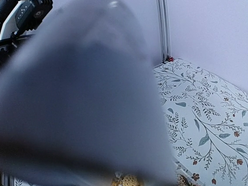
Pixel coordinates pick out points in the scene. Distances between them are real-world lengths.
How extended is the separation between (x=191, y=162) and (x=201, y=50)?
40.3cm

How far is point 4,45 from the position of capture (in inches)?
6.25

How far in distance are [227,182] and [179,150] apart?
0.126 m

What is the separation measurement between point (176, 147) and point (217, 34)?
0.377m

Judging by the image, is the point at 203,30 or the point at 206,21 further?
the point at 203,30

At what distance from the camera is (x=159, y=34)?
1.998 ft

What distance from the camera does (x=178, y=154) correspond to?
28.1 centimetres

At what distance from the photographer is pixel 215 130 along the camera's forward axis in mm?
303

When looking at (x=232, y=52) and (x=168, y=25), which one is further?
(x=168, y=25)

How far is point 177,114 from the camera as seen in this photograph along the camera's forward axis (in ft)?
1.224

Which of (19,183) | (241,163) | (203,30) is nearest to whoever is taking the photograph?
(241,163)

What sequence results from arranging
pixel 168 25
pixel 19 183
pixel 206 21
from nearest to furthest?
pixel 19 183 → pixel 206 21 → pixel 168 25

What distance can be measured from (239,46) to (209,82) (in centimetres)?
16.0

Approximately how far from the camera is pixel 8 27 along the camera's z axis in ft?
0.507

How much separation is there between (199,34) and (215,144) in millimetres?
380

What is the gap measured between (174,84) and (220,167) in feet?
0.993

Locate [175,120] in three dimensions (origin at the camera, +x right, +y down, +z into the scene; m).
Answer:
(0.129, 0.069, 0.357)

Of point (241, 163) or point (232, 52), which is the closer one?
point (241, 163)

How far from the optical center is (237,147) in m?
0.252

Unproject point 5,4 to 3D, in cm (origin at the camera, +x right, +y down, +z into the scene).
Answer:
(-20.4, -15.1, 16.9)

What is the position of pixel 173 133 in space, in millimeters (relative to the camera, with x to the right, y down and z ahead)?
(113, 95, 327)

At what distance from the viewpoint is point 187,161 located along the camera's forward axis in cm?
26.3

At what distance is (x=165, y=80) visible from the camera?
0.503 metres
